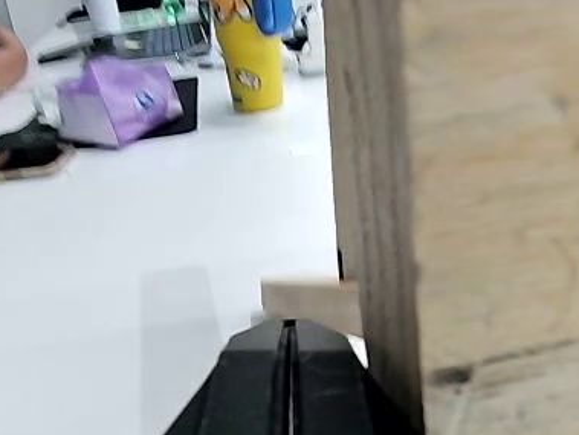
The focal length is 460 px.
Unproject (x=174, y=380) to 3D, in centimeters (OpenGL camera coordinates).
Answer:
(-6.3, -9.0, -24.3)

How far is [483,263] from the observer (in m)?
0.062

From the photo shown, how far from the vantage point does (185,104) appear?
2.229ft

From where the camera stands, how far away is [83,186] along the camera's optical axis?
47.9cm

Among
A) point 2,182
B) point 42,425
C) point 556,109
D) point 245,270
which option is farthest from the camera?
point 2,182

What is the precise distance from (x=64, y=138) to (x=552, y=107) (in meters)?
0.614

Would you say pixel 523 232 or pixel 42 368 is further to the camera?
pixel 42 368

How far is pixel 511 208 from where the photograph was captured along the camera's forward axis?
6.1cm

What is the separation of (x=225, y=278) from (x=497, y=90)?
27.9 cm

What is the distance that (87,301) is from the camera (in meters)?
0.312

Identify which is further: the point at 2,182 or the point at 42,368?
the point at 2,182

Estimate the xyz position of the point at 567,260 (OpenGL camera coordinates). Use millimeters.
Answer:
(38, -6, -63)

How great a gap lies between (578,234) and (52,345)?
29.3cm

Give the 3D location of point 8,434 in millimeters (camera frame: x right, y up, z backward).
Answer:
(-144, -110, -221)

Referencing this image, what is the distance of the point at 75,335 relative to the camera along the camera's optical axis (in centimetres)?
28.4

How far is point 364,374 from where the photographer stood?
0.070 meters

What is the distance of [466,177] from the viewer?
0.196ft

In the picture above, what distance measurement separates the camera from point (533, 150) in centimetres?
6.0

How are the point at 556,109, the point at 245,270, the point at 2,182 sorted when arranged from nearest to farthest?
the point at 556,109 < the point at 245,270 < the point at 2,182

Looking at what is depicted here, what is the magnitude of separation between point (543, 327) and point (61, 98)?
1.968 feet

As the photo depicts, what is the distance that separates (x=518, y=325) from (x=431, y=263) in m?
0.016

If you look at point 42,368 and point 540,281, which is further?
point 42,368
